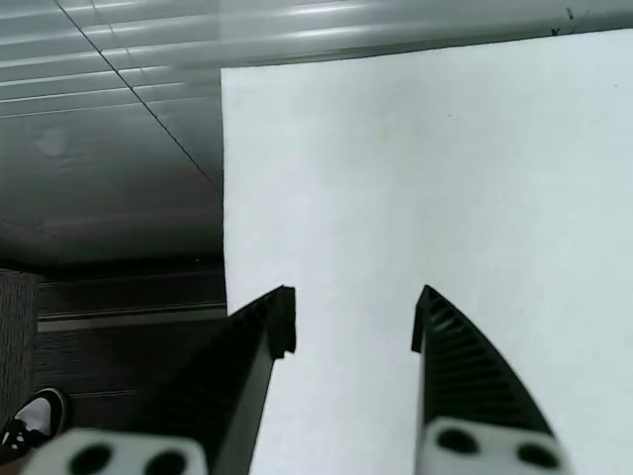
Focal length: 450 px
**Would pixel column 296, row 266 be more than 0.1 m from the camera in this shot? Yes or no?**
Yes

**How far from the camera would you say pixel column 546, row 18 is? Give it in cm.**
28.4 cm

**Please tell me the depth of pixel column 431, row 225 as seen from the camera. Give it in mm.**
255 mm

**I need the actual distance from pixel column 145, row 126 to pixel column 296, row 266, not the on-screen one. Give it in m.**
0.239 m

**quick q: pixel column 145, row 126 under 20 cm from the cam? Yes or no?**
No

